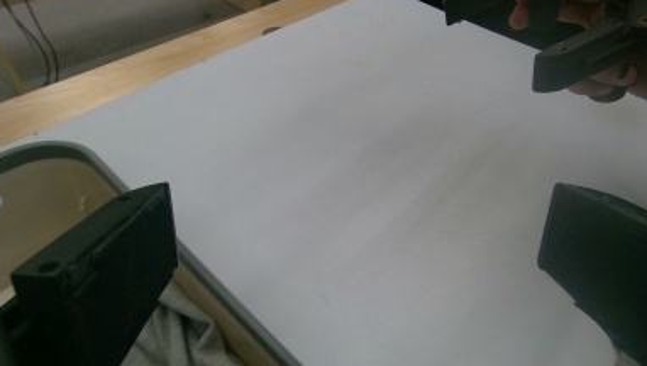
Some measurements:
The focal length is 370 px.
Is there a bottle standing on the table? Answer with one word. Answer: No
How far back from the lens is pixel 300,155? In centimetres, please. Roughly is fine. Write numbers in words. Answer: thirty-seven centimetres
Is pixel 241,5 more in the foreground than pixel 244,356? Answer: nope
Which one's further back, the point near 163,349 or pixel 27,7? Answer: pixel 27,7
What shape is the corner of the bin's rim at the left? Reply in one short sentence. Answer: The corner of the rim is rounded.
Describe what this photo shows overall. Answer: A pale, mostly bare tabletop with a wooden strip along its far edge fills most of the view, with dark gripper fingers at the left and right. At the lower left is a bin with a grey rim and grey fabric inside. At the top right, part of a hand is visible next to another dark gripper-like device.
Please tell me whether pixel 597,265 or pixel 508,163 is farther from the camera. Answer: pixel 508,163
